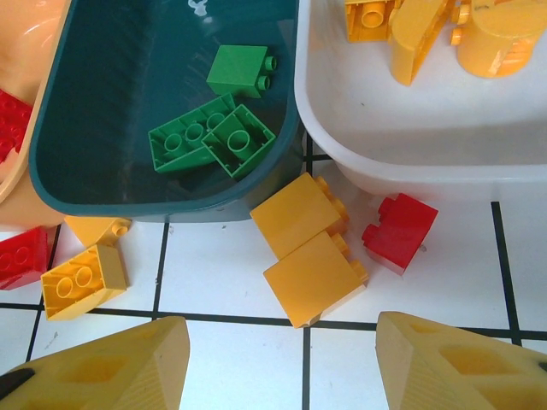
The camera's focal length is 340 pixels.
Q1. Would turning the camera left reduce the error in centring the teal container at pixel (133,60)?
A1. yes

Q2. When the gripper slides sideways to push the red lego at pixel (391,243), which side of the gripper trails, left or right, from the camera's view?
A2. left

